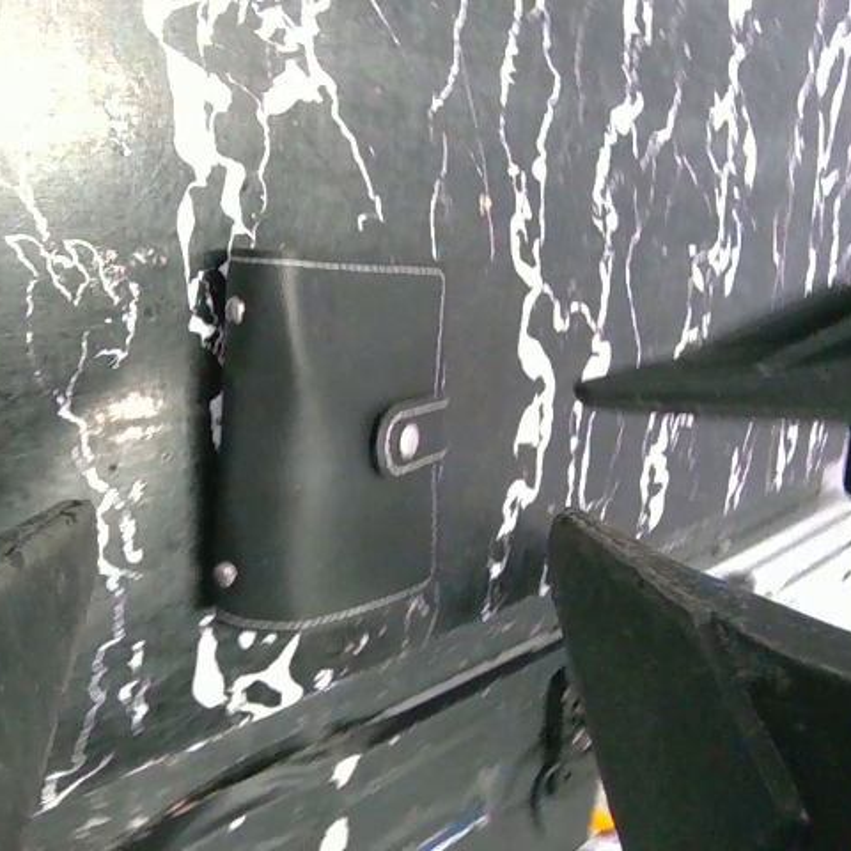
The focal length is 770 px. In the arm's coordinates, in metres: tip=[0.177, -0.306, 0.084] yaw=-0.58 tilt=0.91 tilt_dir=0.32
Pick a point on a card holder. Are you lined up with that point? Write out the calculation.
Card holder: at (330, 445)
Spot straight below the gripper: (152, 455)
Error right in the image: about 0.043 m
Error up in the image: about 0.000 m
Image right, in the arm's axes = (cos(yaw), sin(yaw)) = (cos(-0.58), sin(-0.58)) = (0.836, -0.548)
Image up, in the arm's axes = (-sin(yaw), cos(yaw)) = (0.548, 0.836)
Move = error right * image right + error up * image up = 0.043 * (0.836, -0.548) + 0.000 * (0.548, 0.836) = (0.036, -0.024) m
Target = tip + move = (0.177, -0.306) + (0.036, -0.024) = (0.213, -0.330) m
Distance to move = sqrt(0.036^2 + (-0.024)^2) = 0.043 m
Lined up (within 0.02 m)? 0.043 >= 0.02, so no
